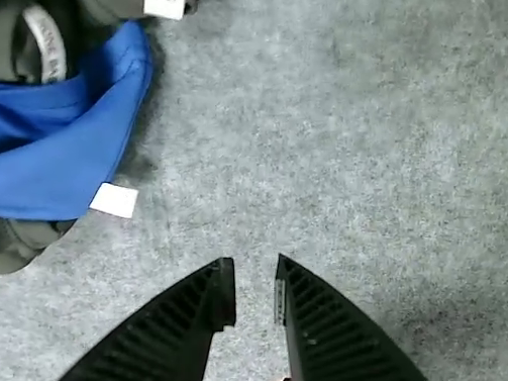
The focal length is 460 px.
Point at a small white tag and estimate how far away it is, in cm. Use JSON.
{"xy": [116, 201], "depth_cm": 20.7}
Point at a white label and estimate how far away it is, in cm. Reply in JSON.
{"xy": [42, 25], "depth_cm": 17.0}
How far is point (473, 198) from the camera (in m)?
0.218
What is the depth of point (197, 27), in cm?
20.0
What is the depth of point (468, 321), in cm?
23.9
